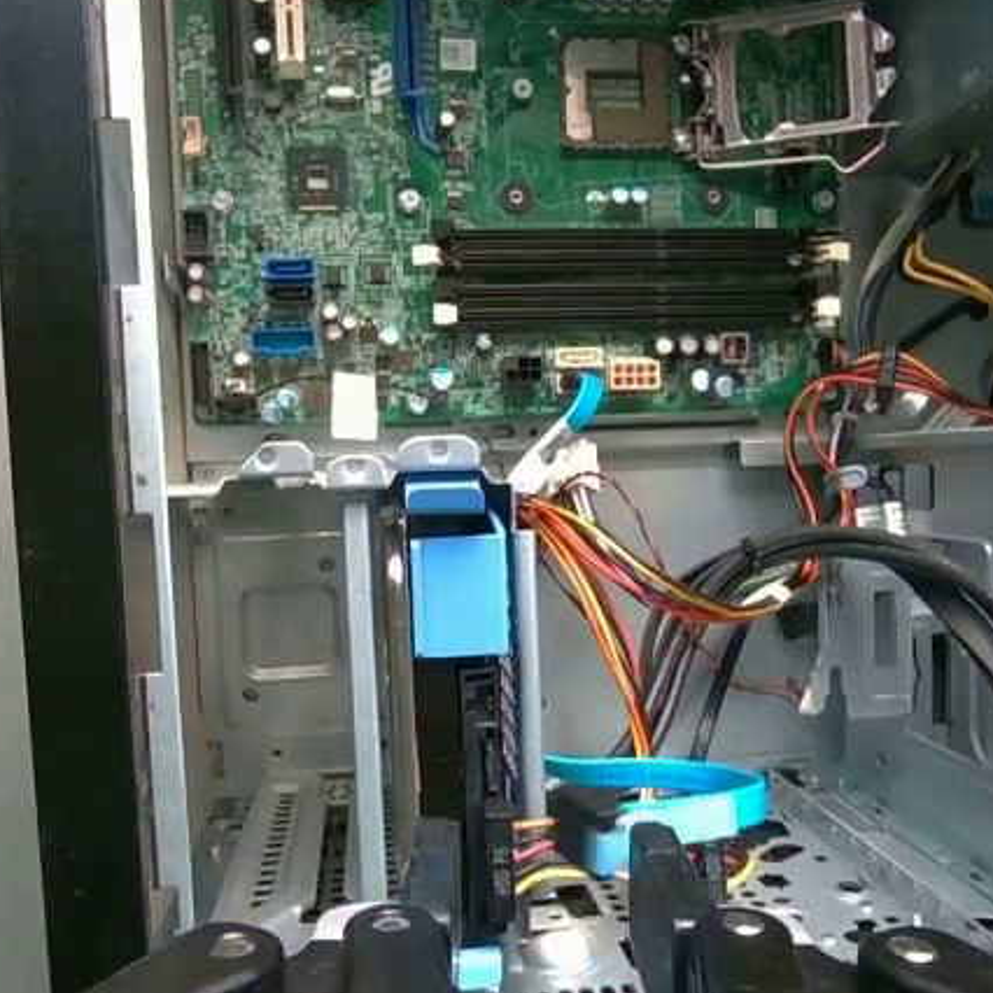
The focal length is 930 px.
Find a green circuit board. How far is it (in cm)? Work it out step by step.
Pixel: (509, 17)
Endpoints: (182, 187), (835, 187)
Span in the image = 835 - 182 = 653 px
Physical span: about 24.6 cm
Depth = focal length * physical span / span in the image = 930 * 24.6 / 653 = 35.0 cm
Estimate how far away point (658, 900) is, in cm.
12.3
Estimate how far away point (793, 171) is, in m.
0.346
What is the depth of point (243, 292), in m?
0.333
